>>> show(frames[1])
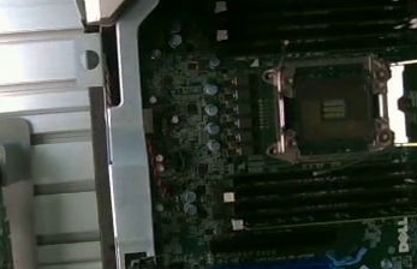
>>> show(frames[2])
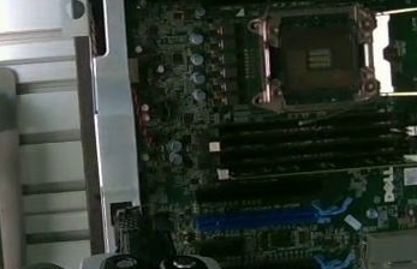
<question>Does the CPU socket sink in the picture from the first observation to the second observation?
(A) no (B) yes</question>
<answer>(A)</answer>
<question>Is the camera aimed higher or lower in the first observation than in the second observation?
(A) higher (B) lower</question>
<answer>(A)</answer>
